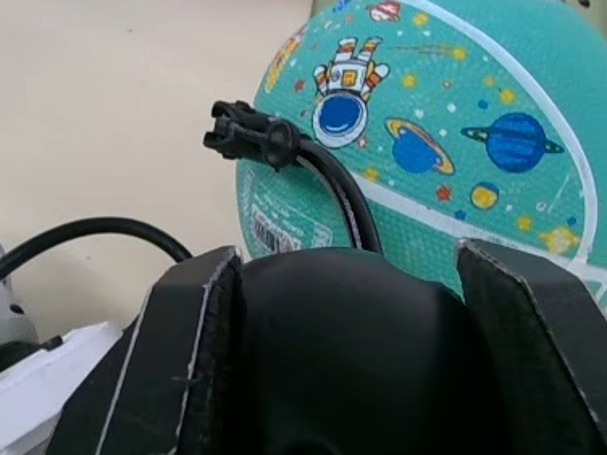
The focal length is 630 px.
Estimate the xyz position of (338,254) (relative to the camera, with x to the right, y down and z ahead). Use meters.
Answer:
(0.005, 0.004, 0.094)

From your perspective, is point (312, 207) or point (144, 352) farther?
point (312, 207)

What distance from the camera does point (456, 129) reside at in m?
0.210

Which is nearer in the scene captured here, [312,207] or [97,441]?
[97,441]

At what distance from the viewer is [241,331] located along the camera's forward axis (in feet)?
0.271

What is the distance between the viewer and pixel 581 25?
23.3cm

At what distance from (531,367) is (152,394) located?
4.1cm

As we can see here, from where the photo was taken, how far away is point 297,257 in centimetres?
9.3

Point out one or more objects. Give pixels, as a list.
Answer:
- needle [242,134]

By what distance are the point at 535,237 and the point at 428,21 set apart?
0.279 feet

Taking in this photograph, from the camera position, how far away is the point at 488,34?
0.715ft

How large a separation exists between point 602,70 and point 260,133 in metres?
0.125

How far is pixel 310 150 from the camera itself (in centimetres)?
19.6

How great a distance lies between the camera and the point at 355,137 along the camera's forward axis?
0.720ft

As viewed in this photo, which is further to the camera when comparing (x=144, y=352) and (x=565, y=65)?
(x=565, y=65)

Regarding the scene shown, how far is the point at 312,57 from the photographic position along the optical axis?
245mm

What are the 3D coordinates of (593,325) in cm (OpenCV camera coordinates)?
(3.1, 1.0, 6.7)

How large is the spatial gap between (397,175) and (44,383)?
12.7 cm
